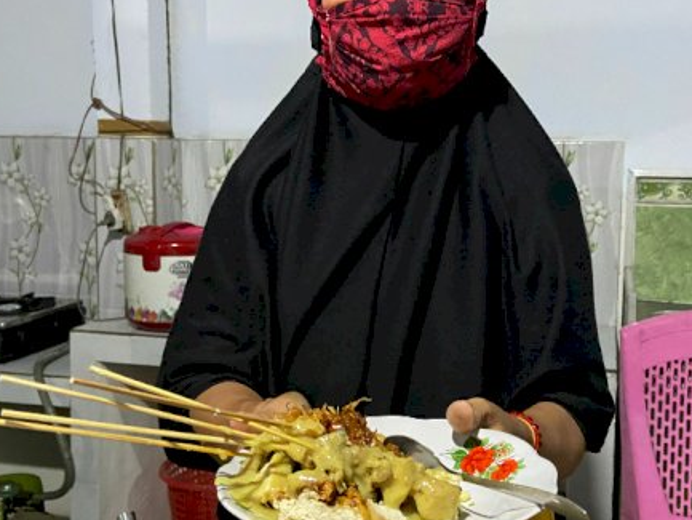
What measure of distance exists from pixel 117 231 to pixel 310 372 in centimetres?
177

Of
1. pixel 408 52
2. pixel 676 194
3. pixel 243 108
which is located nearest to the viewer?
pixel 408 52

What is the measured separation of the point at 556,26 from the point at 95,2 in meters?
1.40

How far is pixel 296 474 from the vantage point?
808 millimetres

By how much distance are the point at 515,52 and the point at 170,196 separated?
3.80 feet

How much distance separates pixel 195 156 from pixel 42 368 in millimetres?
798

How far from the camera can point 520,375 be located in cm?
104

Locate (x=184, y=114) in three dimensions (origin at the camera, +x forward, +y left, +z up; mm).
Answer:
(2761, 519, 469)

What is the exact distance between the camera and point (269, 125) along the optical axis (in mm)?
1165

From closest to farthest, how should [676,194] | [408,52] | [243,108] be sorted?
[408,52]
[676,194]
[243,108]

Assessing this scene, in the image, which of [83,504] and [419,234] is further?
[83,504]

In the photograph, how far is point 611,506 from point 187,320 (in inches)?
55.8

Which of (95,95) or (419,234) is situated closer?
(419,234)

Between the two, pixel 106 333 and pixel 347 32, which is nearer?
pixel 347 32

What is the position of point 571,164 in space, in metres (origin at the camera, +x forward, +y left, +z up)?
(2.38, -0.64, 0.27)

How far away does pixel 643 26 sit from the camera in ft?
7.64

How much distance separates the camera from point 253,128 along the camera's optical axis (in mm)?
2745

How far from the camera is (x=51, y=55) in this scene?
2.89m

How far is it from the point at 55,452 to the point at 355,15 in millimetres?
2394

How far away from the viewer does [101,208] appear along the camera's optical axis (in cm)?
278

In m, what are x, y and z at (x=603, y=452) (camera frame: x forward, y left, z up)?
(2.05, -0.63, -0.47)

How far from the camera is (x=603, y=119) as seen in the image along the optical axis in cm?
239

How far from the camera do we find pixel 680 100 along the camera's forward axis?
2329 millimetres
